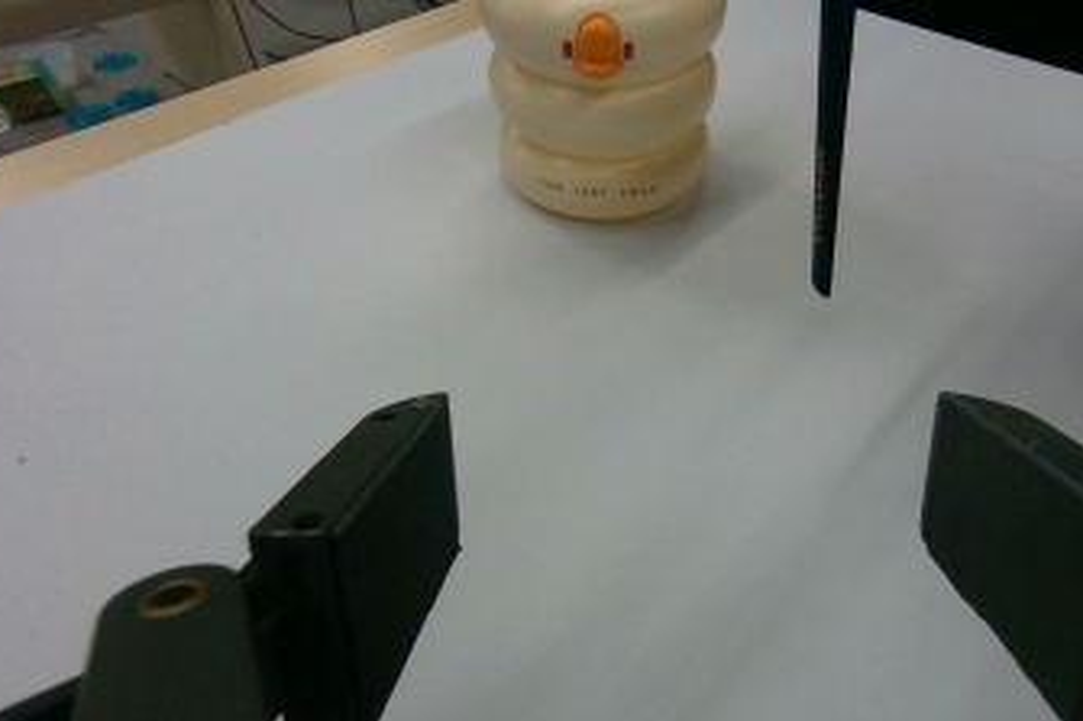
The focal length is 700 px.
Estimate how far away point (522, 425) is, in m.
0.25
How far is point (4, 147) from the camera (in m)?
1.54
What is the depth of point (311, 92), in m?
0.41
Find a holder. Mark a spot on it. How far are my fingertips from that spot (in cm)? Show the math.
Where the fingertips would meet: at (696, 435), depth ≈ 11.4 cm
Holder: at (606, 105), depth ≈ 28.3 cm
Forward = object depth - fingertip depth = 28.3 - 11.4 = 16.9 cm
Right of the fingertips ≈ -2.2 cm
Down from the fingertips ≈ -12.2 cm
Distance = sqrt(forward^2 + right^2 + down^2) = sqrt(16.9^2 + (-2.2)^2 + (-12.2)^2) = 21.0 cm
